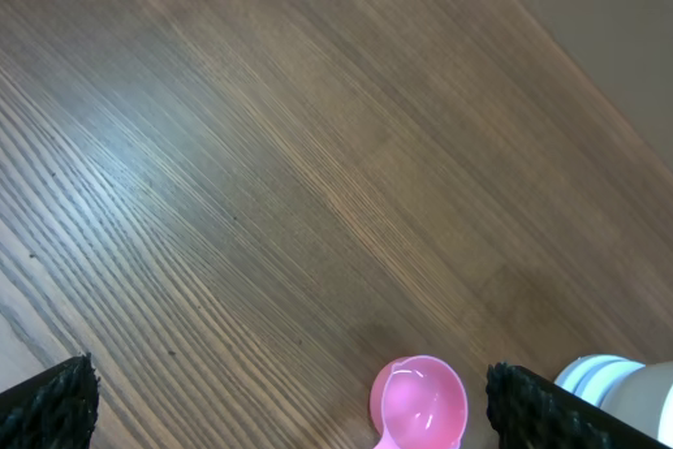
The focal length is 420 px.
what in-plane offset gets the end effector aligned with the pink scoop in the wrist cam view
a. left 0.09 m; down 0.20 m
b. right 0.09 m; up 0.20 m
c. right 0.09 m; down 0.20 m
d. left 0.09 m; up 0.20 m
c
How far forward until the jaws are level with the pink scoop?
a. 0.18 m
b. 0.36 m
a
